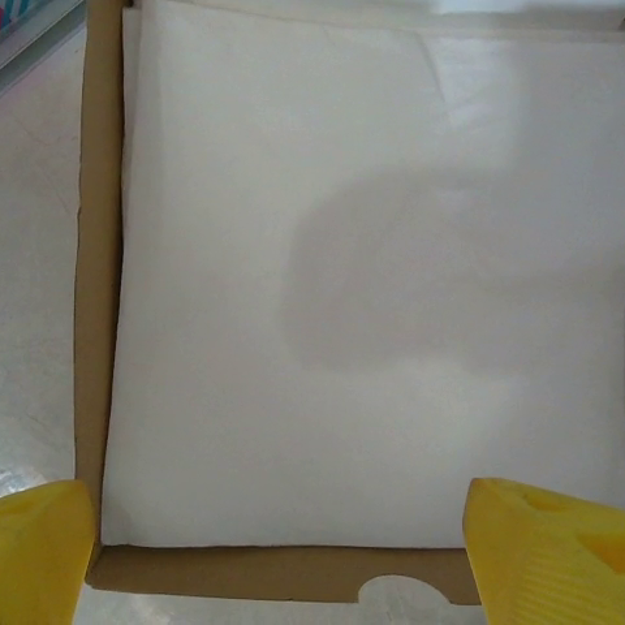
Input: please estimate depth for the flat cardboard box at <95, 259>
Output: ~17.4 centimeters
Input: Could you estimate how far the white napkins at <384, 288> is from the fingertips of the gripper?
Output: ~11.6 centimeters
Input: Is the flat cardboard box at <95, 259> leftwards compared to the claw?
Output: Yes
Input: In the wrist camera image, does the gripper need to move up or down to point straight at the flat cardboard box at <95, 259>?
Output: Up
